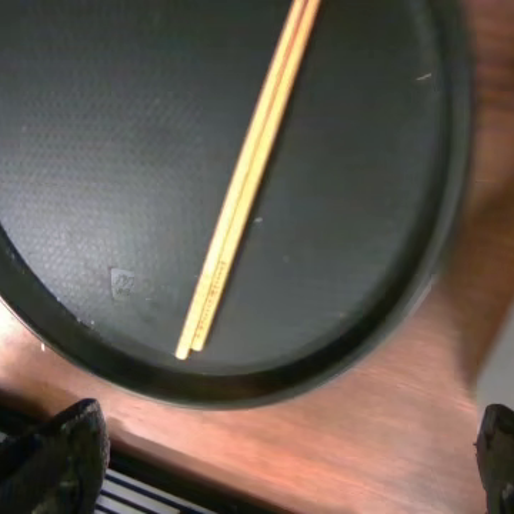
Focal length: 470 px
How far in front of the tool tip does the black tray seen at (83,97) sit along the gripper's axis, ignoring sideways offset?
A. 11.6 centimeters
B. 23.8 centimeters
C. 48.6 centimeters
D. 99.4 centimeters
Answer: B.
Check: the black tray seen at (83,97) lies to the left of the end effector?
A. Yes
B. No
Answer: A.
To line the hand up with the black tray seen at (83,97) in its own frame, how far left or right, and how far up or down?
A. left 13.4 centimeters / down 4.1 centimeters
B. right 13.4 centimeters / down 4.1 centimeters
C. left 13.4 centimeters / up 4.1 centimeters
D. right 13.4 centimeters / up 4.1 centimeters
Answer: C.
